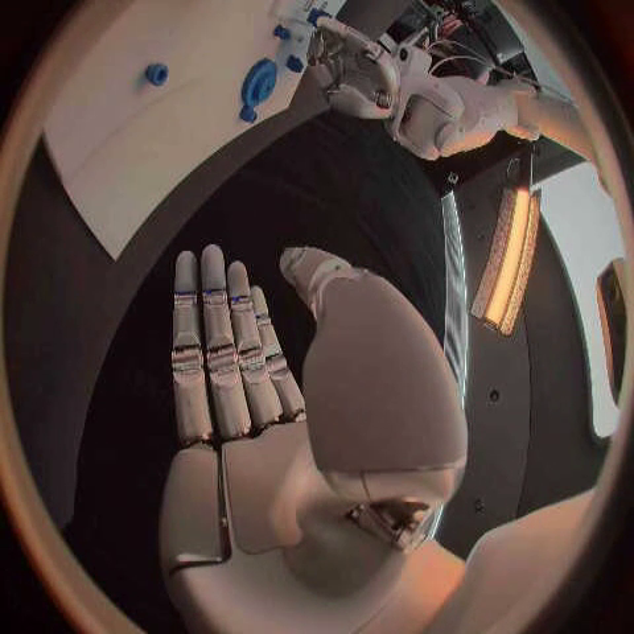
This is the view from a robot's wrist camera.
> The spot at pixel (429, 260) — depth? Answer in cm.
Looks like 138.4 centimetres.
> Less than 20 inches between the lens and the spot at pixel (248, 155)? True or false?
true
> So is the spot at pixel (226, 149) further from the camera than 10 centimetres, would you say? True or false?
true
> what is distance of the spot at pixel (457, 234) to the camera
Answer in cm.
The camera is 170.5 centimetres from the spot at pixel (457, 234).
